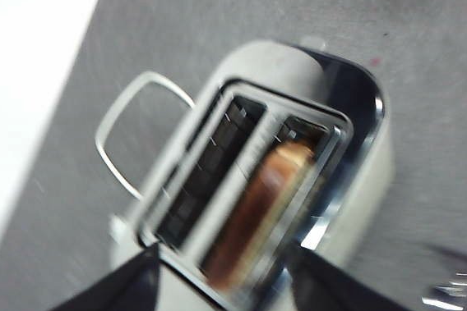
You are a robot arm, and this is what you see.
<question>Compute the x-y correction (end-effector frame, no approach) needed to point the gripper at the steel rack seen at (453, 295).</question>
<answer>22.0 centimeters to the right / 16.4 centimeters down</answer>
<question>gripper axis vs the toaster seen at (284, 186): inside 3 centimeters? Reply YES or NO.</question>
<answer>NO</answer>
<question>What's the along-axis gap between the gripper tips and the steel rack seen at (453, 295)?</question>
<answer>Around 19.5 centimeters</answer>
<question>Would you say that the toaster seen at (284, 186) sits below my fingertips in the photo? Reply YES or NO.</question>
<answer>NO</answer>
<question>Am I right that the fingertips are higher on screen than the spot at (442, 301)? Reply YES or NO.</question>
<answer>YES</answer>
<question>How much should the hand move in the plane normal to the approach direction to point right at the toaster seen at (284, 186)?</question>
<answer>4.0 centimeters to the right / 2.5 centimeters down</answer>
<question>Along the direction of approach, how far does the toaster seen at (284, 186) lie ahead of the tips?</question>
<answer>Around 13.3 centimeters</answer>
